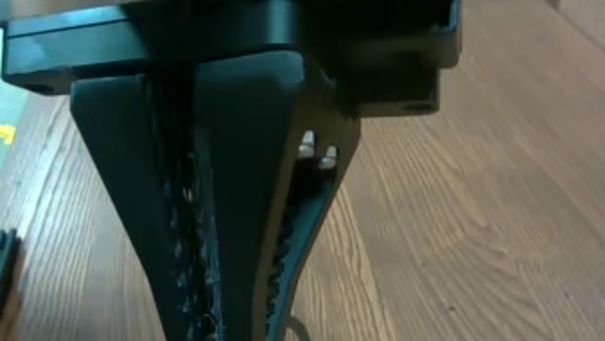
**Question:** I want to know how far point (569, 87) is from the camera.
**Answer:** Around 791 mm.

**Question:** I want to know how far point (453, 262) is from the camera.
**Answer:** Around 571 mm.

**Question:** I want to know how far point (245, 70) is from the camera.
**Answer:** Around 107 mm.

**Question:** I want to know how far point (83, 162) is from the camera.
**Answer:** Around 711 mm.

**Question:** I want to know how far point (96, 336) is from the camera.
**Answer:** Around 506 mm.

**Question:** I want to know how far point (140, 207) is from the camera.
**Answer:** Around 119 mm.

**Question:** Depth to point (133, 162), please.
**Answer:** Around 118 mm.

**Question:** how far away is point (96, 336) from point (245, 70)
**Answer:** Around 469 mm.

